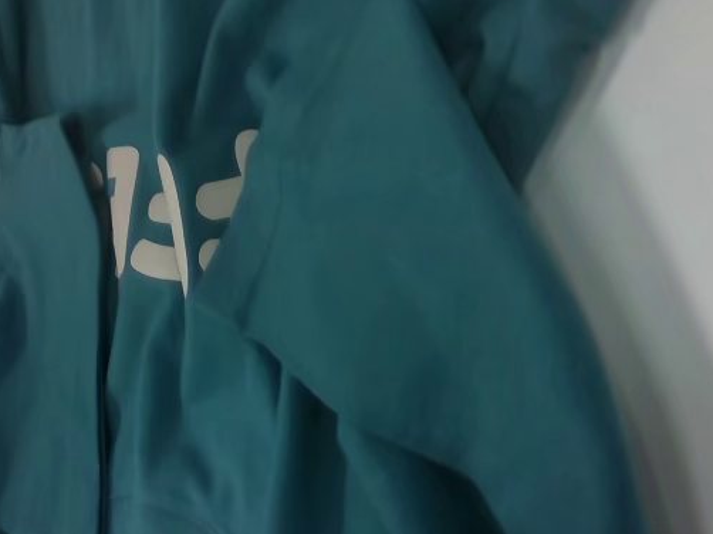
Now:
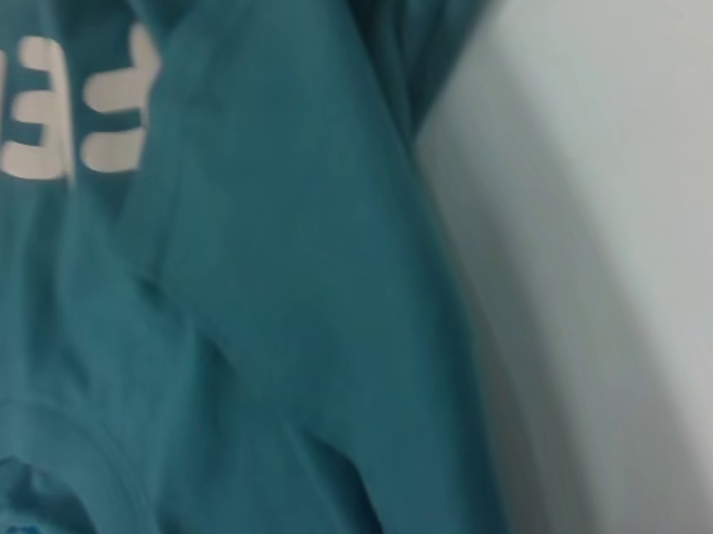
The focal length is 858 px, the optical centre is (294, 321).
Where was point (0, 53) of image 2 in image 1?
[134, 150]
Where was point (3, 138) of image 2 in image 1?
[136, 235]
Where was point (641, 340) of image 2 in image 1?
out of view
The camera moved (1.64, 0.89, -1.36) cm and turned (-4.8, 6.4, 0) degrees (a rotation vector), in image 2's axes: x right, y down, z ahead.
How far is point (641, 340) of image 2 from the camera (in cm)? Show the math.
In image 1: out of view, so can't triangulate
Estimated depth ~ 19.3 cm
